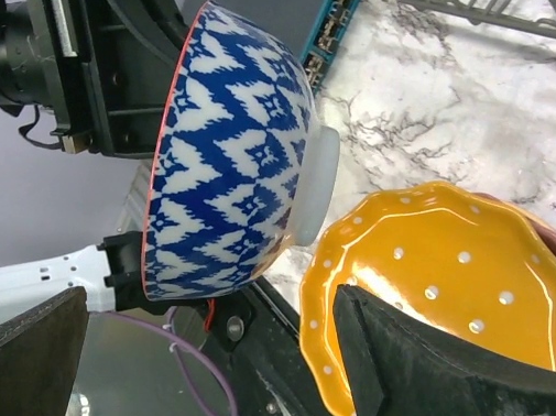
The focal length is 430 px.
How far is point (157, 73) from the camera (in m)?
0.210
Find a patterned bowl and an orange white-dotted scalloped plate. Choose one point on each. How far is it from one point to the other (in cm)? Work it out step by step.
Patterned bowl: pixel (244, 170), depth ≈ 12.5 cm
Orange white-dotted scalloped plate: pixel (453, 256), depth ≈ 29.8 cm
Offset in the image plane ≈ 15.4 cm
Depth offset = 29.8 - 12.5 = 17.3 cm
Total distance = √(offset in the image plane² + depth offset²) = √(15.4² + 17.3²) = 23.2 cm
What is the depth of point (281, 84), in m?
0.131
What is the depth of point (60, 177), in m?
0.710
